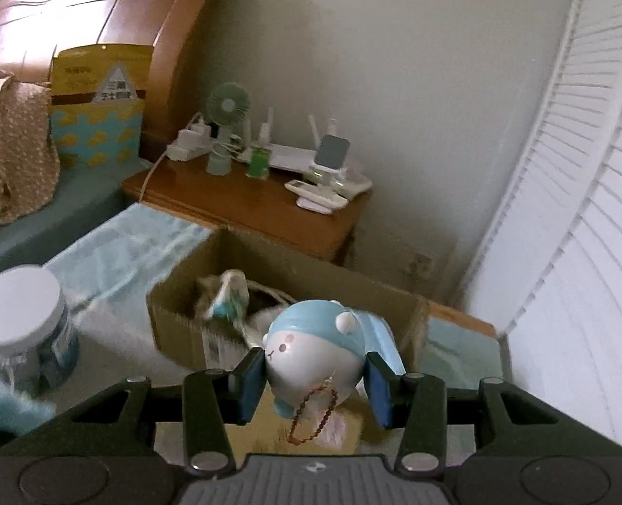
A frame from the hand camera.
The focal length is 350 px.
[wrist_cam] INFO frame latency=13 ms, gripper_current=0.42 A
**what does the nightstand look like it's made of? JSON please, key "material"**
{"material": "wood"}

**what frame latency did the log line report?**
13 ms

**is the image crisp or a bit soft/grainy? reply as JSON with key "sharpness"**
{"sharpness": "a bit soft and grainy"}

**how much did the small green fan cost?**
Can't tell the fan's price from a photo.

**Please report the distance between the lens and the point at <96, 120>.**
70.6 cm

